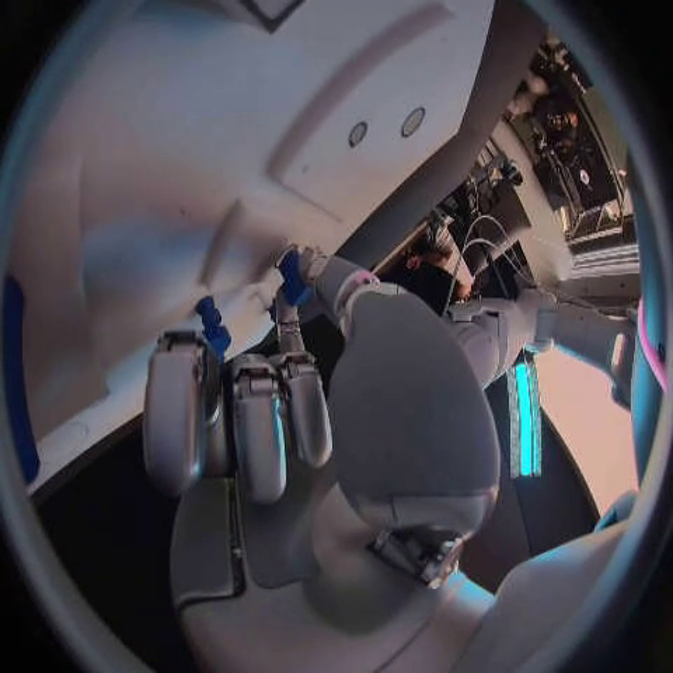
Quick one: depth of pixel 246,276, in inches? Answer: roughly 4.9 inches
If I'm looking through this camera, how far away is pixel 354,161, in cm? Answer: roughly 9.6 centimeters
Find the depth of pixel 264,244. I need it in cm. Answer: roughly 11.0 centimeters
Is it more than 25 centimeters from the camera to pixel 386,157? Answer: no
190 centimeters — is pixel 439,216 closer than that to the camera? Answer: yes
